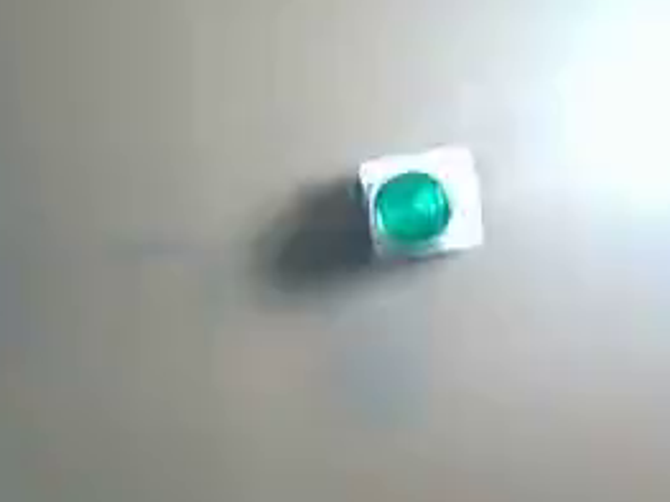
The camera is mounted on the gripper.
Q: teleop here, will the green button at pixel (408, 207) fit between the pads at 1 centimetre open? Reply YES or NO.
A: NO
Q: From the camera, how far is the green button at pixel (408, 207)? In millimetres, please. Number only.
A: 294
